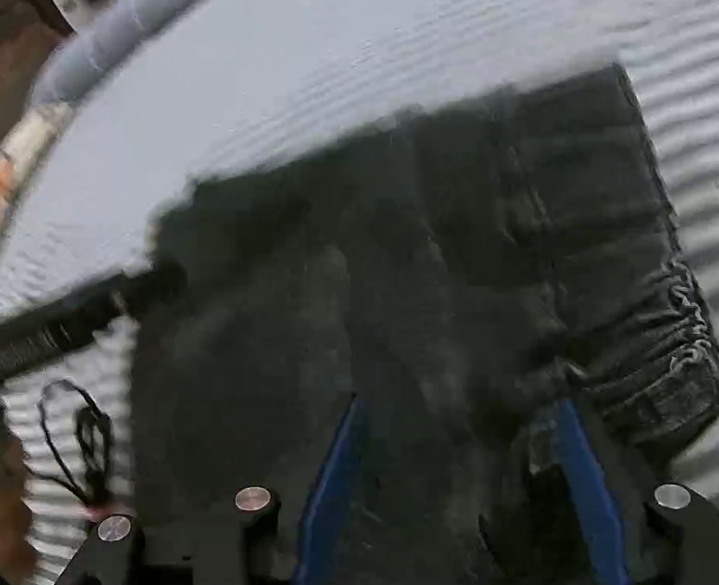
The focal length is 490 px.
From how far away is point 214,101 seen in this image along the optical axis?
0.455m

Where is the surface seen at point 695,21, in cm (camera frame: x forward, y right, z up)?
(19.2, 17.8, 15.4)

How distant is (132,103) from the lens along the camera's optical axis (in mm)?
693

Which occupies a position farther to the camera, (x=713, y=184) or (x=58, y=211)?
(x=58, y=211)

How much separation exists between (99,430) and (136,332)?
0.069 metres

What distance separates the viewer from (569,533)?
11.7 centimetres

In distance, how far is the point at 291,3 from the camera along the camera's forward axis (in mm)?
520

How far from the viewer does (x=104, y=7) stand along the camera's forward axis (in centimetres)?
193.8

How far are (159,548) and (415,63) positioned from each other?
0.998ft

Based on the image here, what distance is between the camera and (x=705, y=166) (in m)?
0.156

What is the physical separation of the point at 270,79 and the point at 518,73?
0.810 feet

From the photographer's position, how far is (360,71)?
326 mm

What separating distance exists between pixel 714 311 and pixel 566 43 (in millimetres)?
181

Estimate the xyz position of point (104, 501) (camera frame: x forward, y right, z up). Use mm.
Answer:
(251, -163, -124)

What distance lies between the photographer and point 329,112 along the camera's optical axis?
1.031 feet

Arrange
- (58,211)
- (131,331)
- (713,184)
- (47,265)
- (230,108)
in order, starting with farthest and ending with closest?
(58,211) > (47,265) > (230,108) > (131,331) > (713,184)

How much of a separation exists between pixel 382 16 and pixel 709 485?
1.308 feet

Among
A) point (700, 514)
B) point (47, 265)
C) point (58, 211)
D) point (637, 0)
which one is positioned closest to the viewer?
point (700, 514)

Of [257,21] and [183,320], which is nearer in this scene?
[183,320]

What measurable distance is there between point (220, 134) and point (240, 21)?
1.042 ft

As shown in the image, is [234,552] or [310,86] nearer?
[234,552]

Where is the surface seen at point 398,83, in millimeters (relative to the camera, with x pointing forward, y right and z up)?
(292, 21, 133)

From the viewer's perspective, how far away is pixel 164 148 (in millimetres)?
463
